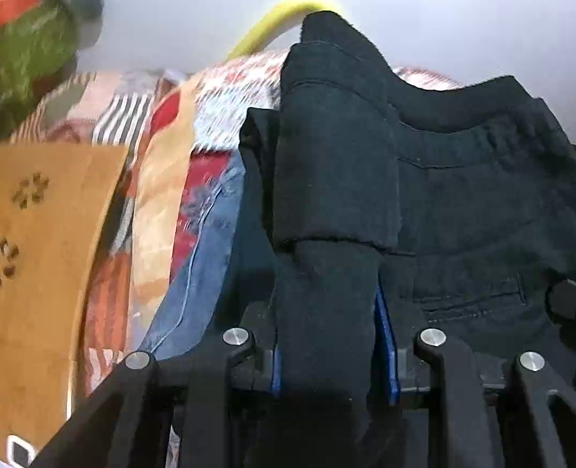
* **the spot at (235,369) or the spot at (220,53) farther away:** the spot at (220,53)
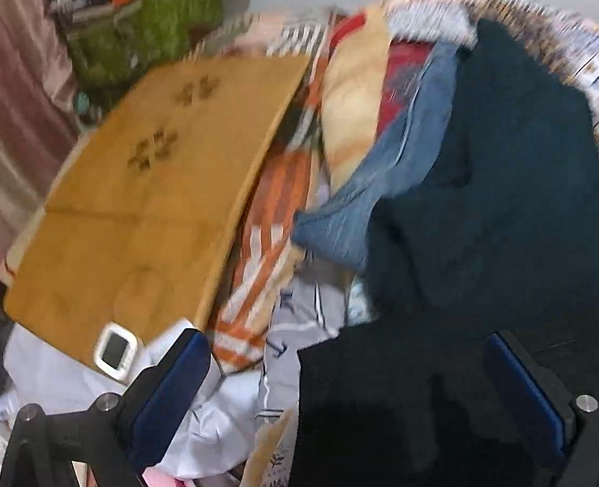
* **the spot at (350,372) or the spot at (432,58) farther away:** the spot at (432,58)
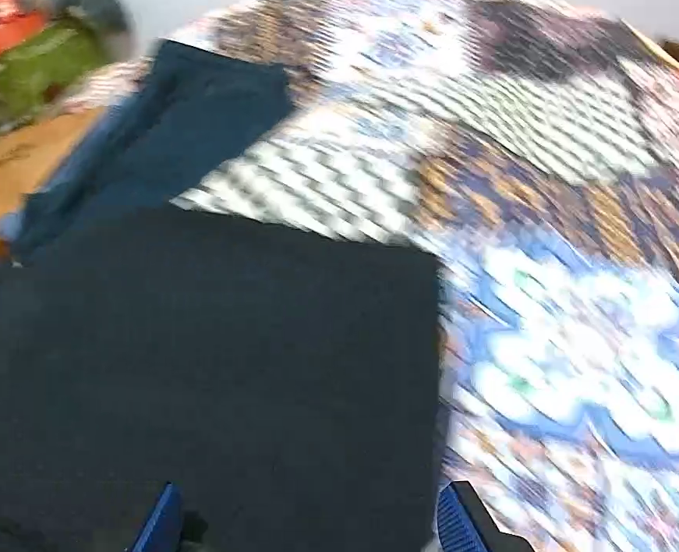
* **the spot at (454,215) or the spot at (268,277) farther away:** the spot at (454,215)
